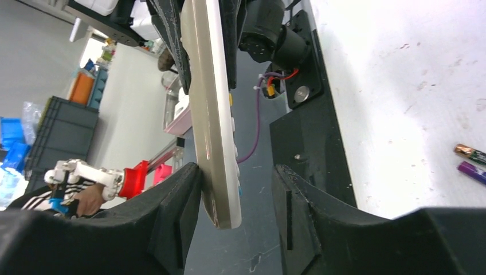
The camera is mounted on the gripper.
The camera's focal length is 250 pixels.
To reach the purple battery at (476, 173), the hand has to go right.
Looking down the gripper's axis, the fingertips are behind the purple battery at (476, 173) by 0.034 m.
